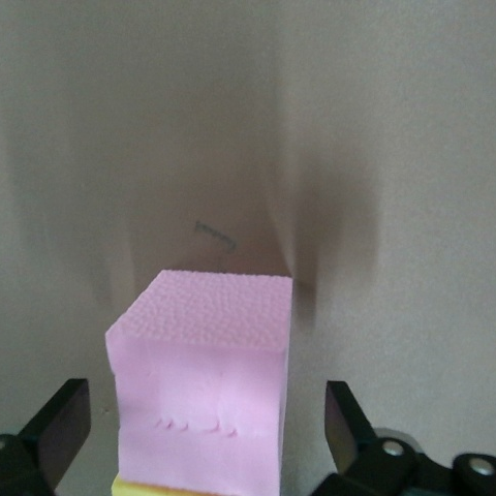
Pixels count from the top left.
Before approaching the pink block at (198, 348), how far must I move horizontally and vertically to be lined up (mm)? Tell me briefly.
Adjust 0mm to the left and 35mm up.
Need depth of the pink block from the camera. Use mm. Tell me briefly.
Approximately 126mm.
